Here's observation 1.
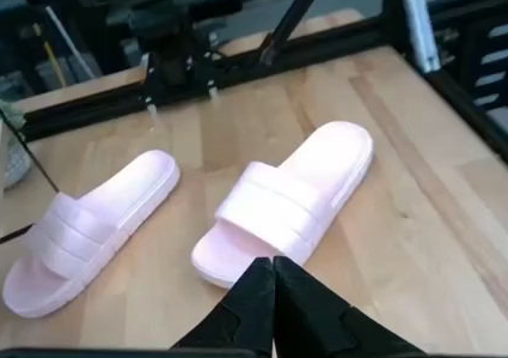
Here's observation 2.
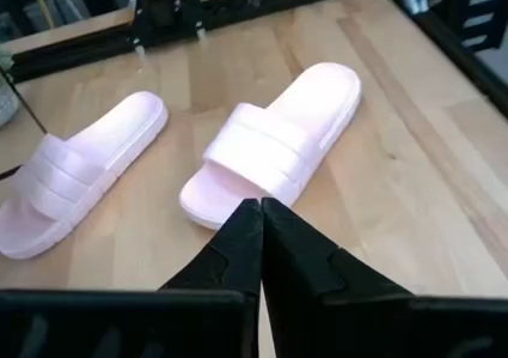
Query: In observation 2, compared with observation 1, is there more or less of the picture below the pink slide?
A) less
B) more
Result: B)
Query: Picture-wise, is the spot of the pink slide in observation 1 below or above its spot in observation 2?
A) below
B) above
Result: A)
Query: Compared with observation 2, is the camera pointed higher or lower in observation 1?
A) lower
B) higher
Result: B)
